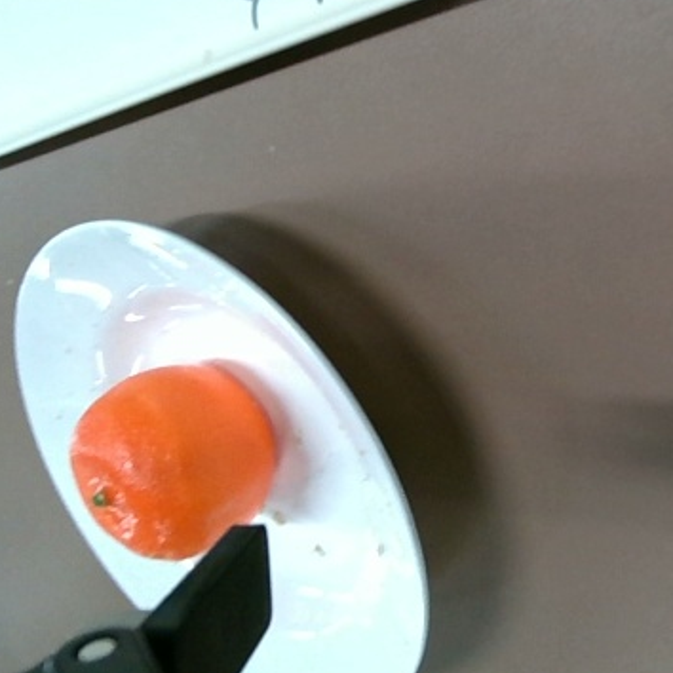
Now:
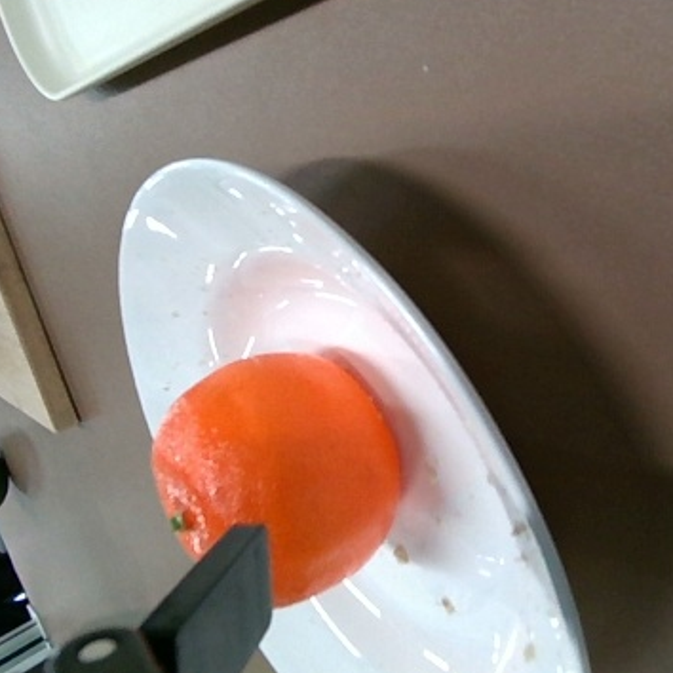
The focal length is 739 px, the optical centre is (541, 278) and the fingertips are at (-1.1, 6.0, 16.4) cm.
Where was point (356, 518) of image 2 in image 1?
[243, 480]
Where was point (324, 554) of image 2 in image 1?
[219, 507]
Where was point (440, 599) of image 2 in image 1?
[313, 546]
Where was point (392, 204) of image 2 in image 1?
[253, 244]
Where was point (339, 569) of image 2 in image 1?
[232, 522]
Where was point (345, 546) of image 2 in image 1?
[235, 501]
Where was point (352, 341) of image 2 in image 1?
[229, 351]
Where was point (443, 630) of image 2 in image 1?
[316, 571]
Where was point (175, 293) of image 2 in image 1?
[68, 334]
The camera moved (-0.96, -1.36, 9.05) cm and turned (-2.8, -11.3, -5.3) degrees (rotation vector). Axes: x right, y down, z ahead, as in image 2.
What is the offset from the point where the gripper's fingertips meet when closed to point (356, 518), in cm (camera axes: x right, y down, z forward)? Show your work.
Match in image 1: (243, 480)
Lens distortion: small
Without the rotation = (243, 480) rotated by (2.8, 11.3, 5.3) degrees = (390, 411)
Shift in y = 411 − 518 = -107 px
Pixels from centre = 411 − 278 = 133 px
Depth = (focal length × move down − pixels from centre × move ahead) ÷ shift = (739 × (-1.36) − 133 × 9.05) ÷ (-107) = (-1005.04 − 1203.65) ÷ (-107) = -2208.69 ÷ (-107) = 20.6 cm
Right of the camera = (x − centre x) × depth ÷ focal length = (356 − 541) × 20.6 ÷ 739 = -5.2 cm
Down from the camera = (y − centre y) × depth ÷ focal length = (518 − 278) × 20.6 ÷ 739 = 6.7 cm
From the fingertips = (right, down, depth) − fingertips = (-5.2, 6.7, 20.6) − (-1.1, 6.0, 16.4) = (-4.1, 0.7, 4.2) cm
If I closed now, would that point be between the fingertips? no
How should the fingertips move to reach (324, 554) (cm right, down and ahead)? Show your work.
Match in image 1: (219, 507)
Lens distortion: small
Without the rotation = (219, 507) rotated by (2.8, 11.3, 5.3) degrees = (367, 433)
Shift in y = 433 − 554 = -121 px
Pixels from centre = 433 − 278 = 155 px
Depth = (focal length × move down − pixels from centre × move ahead) ÷ shift = (739 × (-1.36) − 155 × 9.05) ÷ (-121) = (-1005.04 − 1402.75) ÷ (-121) = -2407.79 ÷ (-121) = 19.9 cm
Right of the camera = (x − centre x) × depth ÷ focal length = (324 − 541) × 19.9 ÷ 739 = -5.8 cm
Down from the camera = (y − centre y) × depth ÷ focal length = (554 − 278) × 19.9 ÷ 739 = 7.4 cm
From the fingertips = (right, down, depth) − fingertips = (-5.8, 7.4, 19.9) − (-1.1, 6.0, 16.4) = (-4.7, 1.4, 3.5) cm
If I closed now, would that point be between the fingertips? no
